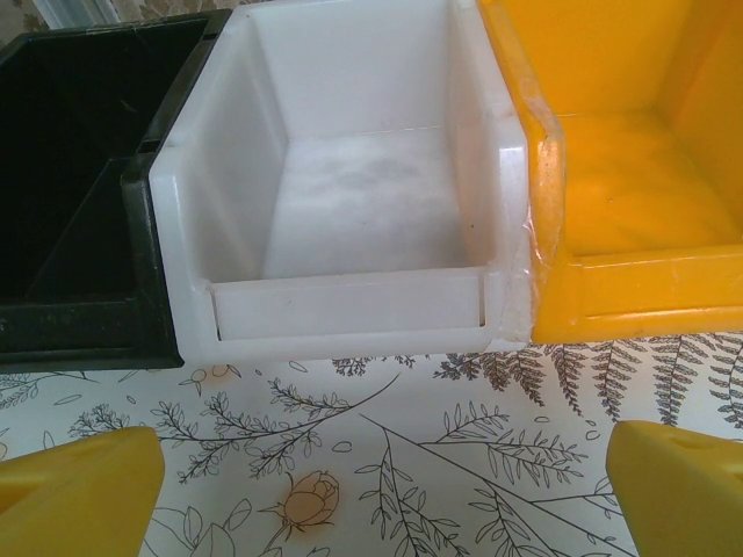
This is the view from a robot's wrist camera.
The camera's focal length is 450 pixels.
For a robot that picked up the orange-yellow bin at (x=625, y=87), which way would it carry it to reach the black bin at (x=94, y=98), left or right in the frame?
Left.

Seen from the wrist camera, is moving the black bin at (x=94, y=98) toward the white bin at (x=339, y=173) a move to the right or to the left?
Right.

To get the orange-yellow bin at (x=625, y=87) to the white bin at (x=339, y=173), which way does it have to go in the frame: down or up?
Down.

